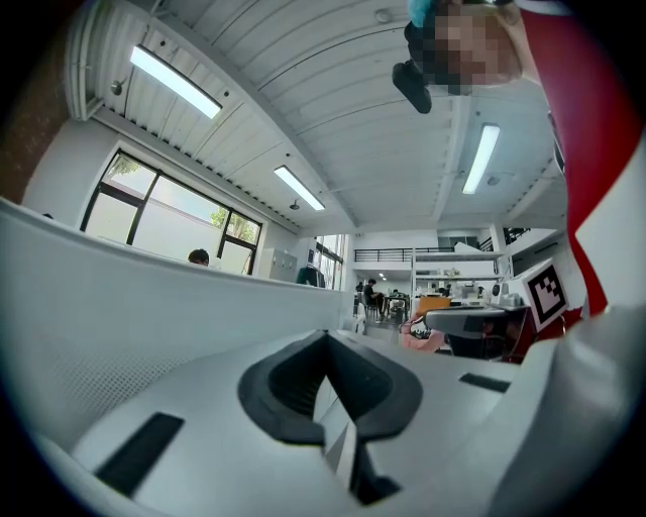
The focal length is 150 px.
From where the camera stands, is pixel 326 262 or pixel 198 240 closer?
pixel 198 240

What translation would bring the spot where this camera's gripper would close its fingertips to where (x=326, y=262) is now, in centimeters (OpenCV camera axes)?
(9.0, 14.1, 511.1)

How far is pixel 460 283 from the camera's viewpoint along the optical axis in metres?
2.248

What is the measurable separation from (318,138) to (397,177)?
1326mm

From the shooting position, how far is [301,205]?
10.867 ft

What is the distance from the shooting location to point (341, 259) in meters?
5.422

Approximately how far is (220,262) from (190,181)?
1.592 metres

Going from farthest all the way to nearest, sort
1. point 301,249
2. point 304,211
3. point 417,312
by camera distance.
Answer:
point 301,249 > point 304,211 > point 417,312

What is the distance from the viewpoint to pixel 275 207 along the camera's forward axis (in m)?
3.485

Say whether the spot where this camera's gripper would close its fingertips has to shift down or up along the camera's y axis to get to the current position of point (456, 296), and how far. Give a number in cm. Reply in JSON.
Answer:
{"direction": "down", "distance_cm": 66.6}

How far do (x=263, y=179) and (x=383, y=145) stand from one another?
79.74 inches

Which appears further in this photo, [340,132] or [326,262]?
[326,262]

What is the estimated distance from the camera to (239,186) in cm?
268.8

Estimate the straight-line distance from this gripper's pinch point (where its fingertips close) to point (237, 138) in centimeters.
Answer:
253.2

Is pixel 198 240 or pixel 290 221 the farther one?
pixel 290 221

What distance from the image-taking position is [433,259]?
96.34 inches

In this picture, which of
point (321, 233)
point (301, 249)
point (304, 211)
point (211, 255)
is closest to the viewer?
point (211, 255)

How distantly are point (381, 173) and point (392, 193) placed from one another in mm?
574

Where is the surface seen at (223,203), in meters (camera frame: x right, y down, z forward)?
(-2.103, -1.115, 2.780)

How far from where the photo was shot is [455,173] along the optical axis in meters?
1.570

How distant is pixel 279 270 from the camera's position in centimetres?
338.1

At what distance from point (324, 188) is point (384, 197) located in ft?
3.818

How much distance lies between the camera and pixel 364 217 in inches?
138.17

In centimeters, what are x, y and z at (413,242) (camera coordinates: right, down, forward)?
(323.1, -48.9, 503.0)

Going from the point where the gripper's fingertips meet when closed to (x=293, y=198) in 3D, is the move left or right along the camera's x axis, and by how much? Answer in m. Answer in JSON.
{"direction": "left", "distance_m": 0.649}

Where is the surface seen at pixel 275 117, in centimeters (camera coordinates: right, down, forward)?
(-52.4, -150.1, 126.7)

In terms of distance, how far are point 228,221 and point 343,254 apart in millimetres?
3777
